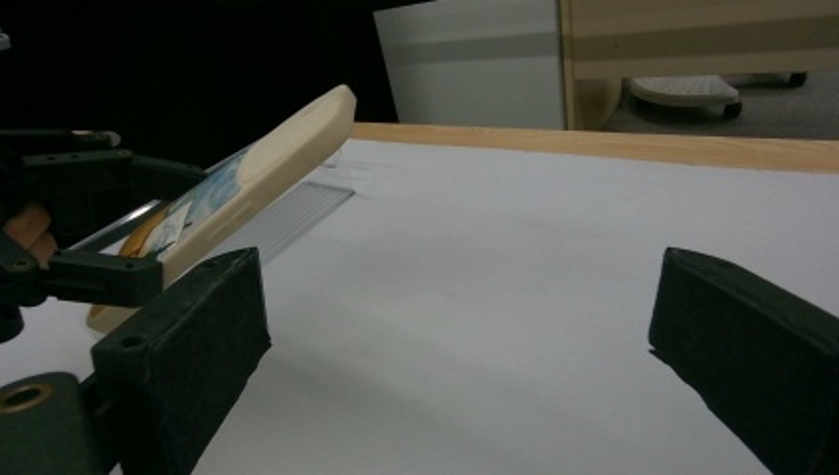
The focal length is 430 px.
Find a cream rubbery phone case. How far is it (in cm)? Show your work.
Pixel: (183, 232)
Endpoints: (155, 255), (353, 97)
Apparent size = sqrt((353 - 155)^2 + (255 - 97)^2) = 253 px
True size ≈ 11.6 cm
Distance from the camera = focal length * true size / apparent size = 430 * 11.6 / 253 = 19.7 cm
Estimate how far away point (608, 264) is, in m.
0.302
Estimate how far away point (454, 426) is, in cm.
23.2
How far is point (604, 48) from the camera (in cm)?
134.0
